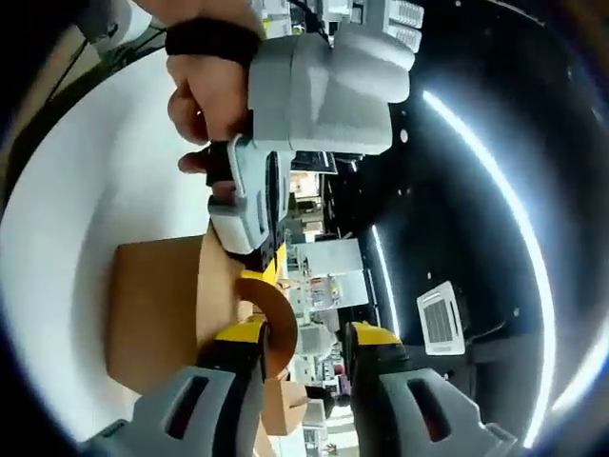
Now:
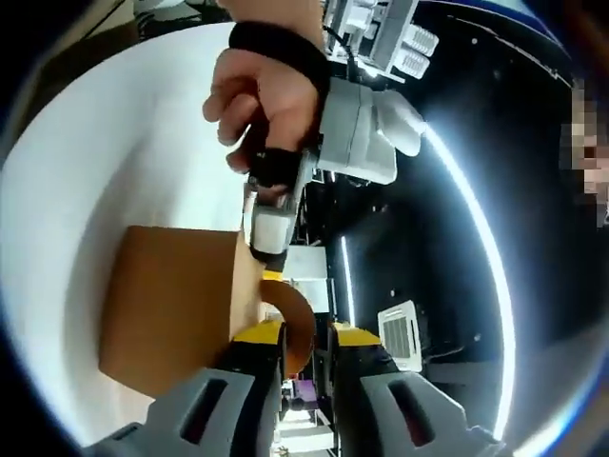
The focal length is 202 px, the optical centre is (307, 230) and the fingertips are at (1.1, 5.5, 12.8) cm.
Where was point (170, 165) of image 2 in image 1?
[152, 183]
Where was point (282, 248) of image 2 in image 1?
[249, 248]
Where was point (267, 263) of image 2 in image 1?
[245, 263]
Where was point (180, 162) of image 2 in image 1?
[161, 178]
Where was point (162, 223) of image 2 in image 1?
[150, 237]
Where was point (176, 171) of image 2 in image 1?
[159, 188]
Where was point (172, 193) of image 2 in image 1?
[161, 209]
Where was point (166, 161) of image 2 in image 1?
[147, 180]
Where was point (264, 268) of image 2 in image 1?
[243, 268]
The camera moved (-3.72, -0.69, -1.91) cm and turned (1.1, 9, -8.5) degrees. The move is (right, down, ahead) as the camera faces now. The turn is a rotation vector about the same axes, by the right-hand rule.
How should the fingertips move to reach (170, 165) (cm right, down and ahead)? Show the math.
In image 1: (152, 183)
Lens distortion: too large to triangulate
Depth by eye ~ 14.5 cm
Right of the camera ~ -12.4 cm
Down from the camera ~ -5.9 cm
From the fingertips = (right, down, depth) - fingertips = (-12.4, -5.9, 14.5) - (1.1, 5.5, 12.8) = (-13.5, -11.4, 1.7) cm
Between the fingers? no
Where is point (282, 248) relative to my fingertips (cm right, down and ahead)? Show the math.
In image 1: (249, 248)
Lens distortion: small
Without the rotation = (249, 248) rotated by (-1.1, -9, 8.5) degrees = (210, 241)
Shift in x = 210 - 282 = -72 px
Pixels from centre = 210 - 307 = -97 px
Depth = (focal length * move right - pixels from centre * move ahead) / shift = (202 * (-3.72) - (-97) * (-1.91)) / (-72) = (-751.44 - 185.27) / (-72) = -936.71 / (-72) = 13.0 cm
Right of the camera = (x - centre x) * depth / focal length = (282 - 307) * 13.0 / 202 = -1.6 cm
Down from the camera = (y - centre y) * depth / focal length = (248 - 230) * 13.0 / 202 = 1.2 cm
From the fingertips = (right, down, depth) - fingertips = (-1.6, 1.2, 13.0) - (1.1, 5.5, 12.8) = (-2.7, -4.3, 0.2) cm
Between the fingers? no
